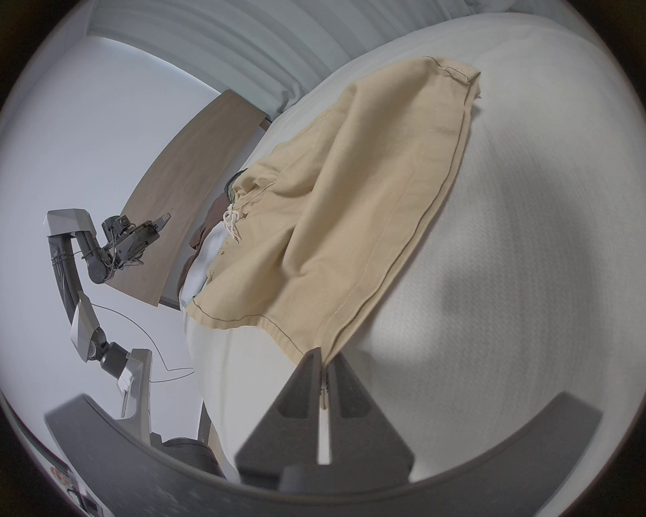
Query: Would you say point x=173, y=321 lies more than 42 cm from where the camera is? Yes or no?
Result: Yes
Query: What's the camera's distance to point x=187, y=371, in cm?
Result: Roughly 78.0 cm
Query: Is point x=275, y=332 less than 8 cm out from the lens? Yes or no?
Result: No
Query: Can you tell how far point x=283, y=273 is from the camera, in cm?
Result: Roughly 17.0 cm
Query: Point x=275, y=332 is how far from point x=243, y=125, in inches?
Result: Roughly 55.4 in
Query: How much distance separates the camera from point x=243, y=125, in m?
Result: Roughly 0.977 m
